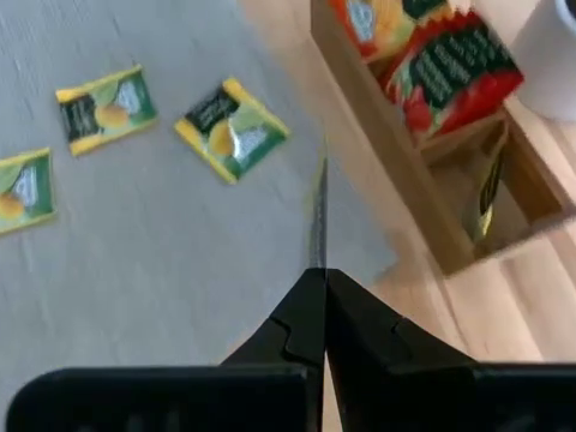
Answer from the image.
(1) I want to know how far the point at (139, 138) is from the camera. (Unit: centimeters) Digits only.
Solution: 31.7
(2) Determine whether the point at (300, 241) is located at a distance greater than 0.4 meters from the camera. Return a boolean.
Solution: False
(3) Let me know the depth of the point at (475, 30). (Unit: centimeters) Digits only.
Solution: 25.0
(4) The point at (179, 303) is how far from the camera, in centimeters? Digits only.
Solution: 27.2
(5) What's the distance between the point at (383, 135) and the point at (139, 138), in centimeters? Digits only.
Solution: 19.4
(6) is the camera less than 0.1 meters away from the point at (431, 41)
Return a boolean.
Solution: False
